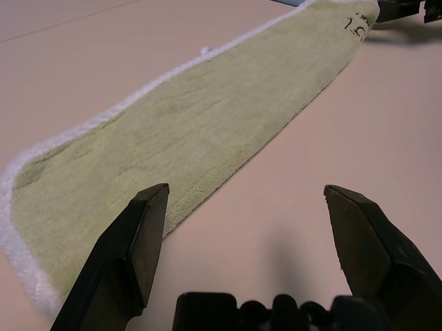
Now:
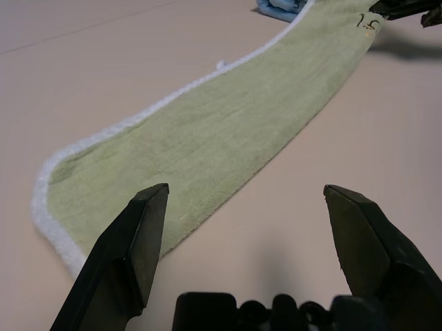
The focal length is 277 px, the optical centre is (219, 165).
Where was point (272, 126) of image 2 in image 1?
[256, 118]
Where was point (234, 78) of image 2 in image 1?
[218, 66]
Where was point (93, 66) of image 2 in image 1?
[69, 56]
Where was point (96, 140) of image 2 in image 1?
[67, 136]
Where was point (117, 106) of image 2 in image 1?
[93, 99]
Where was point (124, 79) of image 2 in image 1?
[102, 70]
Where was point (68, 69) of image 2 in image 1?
[42, 59]
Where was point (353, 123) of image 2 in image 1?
[344, 113]
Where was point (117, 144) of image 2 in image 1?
[91, 140]
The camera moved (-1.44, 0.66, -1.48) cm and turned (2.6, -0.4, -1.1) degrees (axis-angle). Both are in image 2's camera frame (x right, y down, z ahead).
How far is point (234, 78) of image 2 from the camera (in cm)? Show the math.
In image 1: (218, 66)
Lens distortion: small
Without the rotation = (218, 66) rotated by (-2.6, 0.4, 1.1) degrees = (222, 80)
Disparity in x = 222 − 234 = -12 px
Pixels from centre = 222 − 219 = 3 px
Depth = (focal length × move right − pixels from centre × move ahead) ÷ disparity = (277 × (-1.44) − 3 × (-1.48)) ÷ (-12) = (-398.88 − (-4.44)) ÷ (-12) = -394.44 ÷ (-12) = 32.9 cm
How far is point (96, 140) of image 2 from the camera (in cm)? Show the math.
In image 1: (67, 136)
Lens distortion: small
Without the rotation = (67, 136) rotated by (-2.6, 0.4, 1.1) degrees = (71, 146)
Disparity in x = 71 − 96 = -25 px
Pixels from centre = 71 − 219 = -148 px
Depth = (focal length × move right − pixels from centre × move ahead) ÷ disparity = (277 × (-1.44) − (-148) × (-1.48)) ÷ (-25) = (-398.88 − 219.04) ÷ (-25) = -617.92 ÷ (-25) = 24.7 cm
